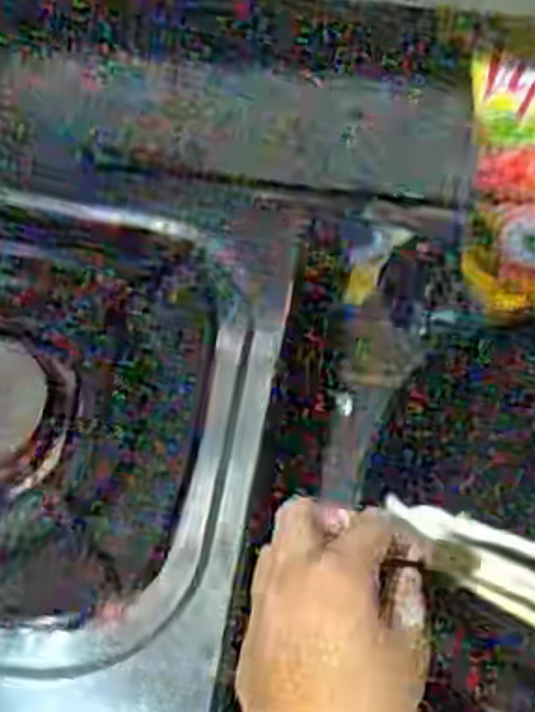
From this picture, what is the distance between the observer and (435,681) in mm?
591

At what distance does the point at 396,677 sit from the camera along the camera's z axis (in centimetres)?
42.4

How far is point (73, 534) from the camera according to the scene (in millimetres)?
597

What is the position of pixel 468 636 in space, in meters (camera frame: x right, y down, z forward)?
(0.103, 0.143, 0.604)

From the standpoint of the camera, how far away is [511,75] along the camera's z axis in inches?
23.08

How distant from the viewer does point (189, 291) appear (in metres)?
0.620

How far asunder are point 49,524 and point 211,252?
0.159 meters

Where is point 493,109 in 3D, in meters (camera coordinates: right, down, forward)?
(0.113, -0.123, 0.595)

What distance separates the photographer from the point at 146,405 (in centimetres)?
61.1

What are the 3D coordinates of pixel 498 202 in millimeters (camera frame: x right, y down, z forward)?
(122, -81, 624)

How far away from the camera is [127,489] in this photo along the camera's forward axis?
0.605 m

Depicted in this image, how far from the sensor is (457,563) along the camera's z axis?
62.2cm

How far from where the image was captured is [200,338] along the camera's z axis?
0.614 metres
